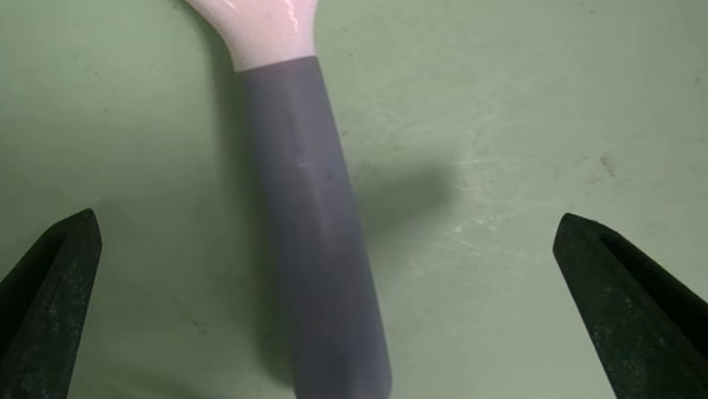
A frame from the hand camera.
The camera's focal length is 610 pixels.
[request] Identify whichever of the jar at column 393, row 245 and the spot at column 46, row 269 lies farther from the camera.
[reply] Not in this picture
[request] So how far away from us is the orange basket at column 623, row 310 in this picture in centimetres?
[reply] Not visible
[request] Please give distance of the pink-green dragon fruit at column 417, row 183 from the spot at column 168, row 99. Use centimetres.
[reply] Not found
